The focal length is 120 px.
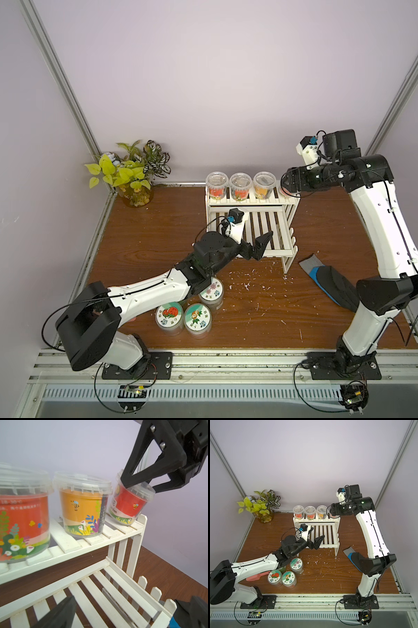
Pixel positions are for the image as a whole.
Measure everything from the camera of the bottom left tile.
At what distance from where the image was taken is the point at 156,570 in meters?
0.486

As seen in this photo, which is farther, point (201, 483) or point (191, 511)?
point (191, 511)

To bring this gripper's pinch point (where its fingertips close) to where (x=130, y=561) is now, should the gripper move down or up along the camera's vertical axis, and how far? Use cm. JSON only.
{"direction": "down", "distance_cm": 2.6}

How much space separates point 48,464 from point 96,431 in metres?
0.213

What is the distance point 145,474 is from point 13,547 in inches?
5.78

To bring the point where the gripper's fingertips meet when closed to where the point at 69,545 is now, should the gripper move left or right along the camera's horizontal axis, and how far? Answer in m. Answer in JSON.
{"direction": "left", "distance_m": 0.058}

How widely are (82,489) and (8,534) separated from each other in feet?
0.225

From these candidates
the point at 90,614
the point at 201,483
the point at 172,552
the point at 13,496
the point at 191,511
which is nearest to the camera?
the point at 13,496

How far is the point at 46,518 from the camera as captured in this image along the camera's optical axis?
0.407ft

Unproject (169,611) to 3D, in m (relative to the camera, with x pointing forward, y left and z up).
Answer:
(0.194, -0.126, -0.159)

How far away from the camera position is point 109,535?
0.169 meters

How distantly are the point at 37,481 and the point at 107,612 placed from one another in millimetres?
228

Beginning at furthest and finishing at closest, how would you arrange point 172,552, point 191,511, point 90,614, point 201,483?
1. point 172,552
2. point 191,511
3. point 201,483
4. point 90,614

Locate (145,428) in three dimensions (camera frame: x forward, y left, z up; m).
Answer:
(0.133, -0.048, 0.101)

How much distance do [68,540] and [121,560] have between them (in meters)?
0.178

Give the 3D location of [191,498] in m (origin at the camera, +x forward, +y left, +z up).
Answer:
(0.461, -0.393, 0.109)

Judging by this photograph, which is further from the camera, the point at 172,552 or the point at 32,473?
the point at 172,552

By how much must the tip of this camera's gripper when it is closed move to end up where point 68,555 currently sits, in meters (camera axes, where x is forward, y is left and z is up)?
(0.048, 0.057, 0.025)

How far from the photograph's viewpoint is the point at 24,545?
11.4 cm

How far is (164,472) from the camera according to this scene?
12.7cm

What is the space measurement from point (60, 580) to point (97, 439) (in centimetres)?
48.1

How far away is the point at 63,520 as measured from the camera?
0.160m

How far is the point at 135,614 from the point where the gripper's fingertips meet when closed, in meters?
0.169

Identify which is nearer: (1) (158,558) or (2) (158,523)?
(1) (158,558)

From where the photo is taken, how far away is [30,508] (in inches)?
4.20

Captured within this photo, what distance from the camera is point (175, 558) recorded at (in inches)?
21.67

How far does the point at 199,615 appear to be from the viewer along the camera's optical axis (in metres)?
0.063
